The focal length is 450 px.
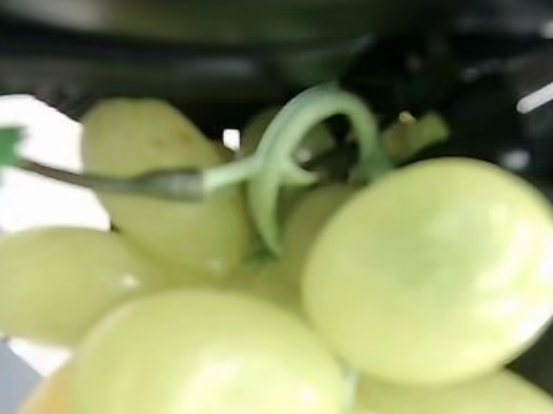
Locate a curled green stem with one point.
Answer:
(282, 134)

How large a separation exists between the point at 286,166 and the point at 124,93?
27 mm

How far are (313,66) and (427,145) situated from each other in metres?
0.020

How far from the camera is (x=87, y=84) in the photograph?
0.065 m

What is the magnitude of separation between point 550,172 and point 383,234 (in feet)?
0.078

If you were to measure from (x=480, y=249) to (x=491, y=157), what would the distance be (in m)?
0.017

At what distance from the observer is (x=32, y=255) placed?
0.065m

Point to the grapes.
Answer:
[321,347]

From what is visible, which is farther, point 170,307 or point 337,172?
point 337,172

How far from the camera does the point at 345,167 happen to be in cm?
7.6

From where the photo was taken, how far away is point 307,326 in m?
0.062

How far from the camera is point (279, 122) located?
7.1 centimetres

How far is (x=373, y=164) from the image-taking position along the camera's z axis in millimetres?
75

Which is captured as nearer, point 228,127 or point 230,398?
point 230,398

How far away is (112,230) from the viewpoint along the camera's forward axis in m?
0.076

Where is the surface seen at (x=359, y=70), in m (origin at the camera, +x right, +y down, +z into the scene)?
(0.011, -0.018, 0.068)

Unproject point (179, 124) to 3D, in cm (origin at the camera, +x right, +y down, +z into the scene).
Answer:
(-1.5, -1.2, 7.0)

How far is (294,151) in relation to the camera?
7.4 cm
